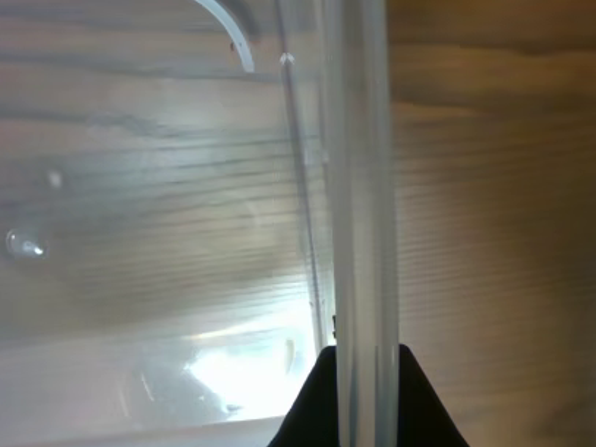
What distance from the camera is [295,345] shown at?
0.708ft

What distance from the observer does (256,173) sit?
0.168m

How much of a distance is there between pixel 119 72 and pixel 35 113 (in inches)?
1.15

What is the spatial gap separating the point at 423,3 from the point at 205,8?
64 mm

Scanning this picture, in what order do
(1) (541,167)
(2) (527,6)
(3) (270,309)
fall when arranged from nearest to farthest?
(2) (527,6) < (1) (541,167) < (3) (270,309)

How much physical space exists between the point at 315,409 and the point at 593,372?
25.0 cm

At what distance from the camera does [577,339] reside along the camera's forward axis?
0.231 m

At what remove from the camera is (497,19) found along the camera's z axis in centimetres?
14.1

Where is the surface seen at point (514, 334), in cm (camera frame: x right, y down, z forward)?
(10.8, 5.6, 22.7)

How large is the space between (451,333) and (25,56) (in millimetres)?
197

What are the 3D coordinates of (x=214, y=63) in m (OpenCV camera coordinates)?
(-0.025, -0.048, 0.147)

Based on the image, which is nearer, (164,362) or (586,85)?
(586,85)

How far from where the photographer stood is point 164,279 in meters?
0.193

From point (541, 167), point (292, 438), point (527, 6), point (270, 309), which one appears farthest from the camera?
point (270, 309)

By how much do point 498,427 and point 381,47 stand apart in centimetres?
23.7

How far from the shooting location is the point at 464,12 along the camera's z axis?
140 millimetres

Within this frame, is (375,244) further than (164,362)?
No

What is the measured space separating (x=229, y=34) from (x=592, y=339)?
0.750 feet

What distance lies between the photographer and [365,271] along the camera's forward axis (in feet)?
0.613

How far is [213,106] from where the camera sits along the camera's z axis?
0.506 ft

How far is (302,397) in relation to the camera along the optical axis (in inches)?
2.87

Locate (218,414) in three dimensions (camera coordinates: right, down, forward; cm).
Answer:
(-3.7, 9.3, 24.0)

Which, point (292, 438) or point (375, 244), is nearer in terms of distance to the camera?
point (292, 438)
